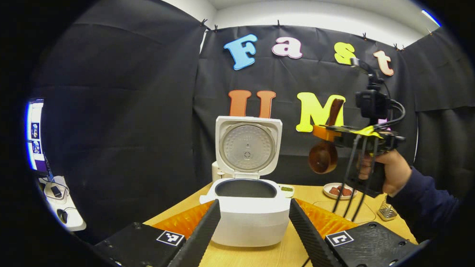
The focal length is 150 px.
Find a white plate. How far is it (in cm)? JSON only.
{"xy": [330, 186], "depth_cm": 73.6}
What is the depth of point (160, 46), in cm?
61.0
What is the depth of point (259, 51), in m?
0.95
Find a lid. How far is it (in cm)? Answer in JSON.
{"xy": [247, 135], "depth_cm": 51.2}
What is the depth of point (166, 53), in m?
0.67
